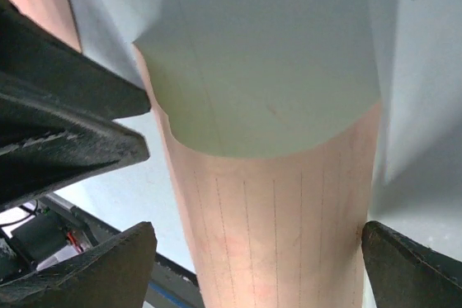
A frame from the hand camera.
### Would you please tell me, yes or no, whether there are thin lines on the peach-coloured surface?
Yes, there are thin lines.

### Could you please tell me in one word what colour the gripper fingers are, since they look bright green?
Black

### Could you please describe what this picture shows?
A close-up shows dark gripper fingers around a curled, thin, peach-coloured sheet with faint lines and a pale greenish inner side, over a whitish surface.

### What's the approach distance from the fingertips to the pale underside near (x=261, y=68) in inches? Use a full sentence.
The along-axis distance from the fingertips to the pale underside near (x=261, y=68) works out to 1.9 inches.

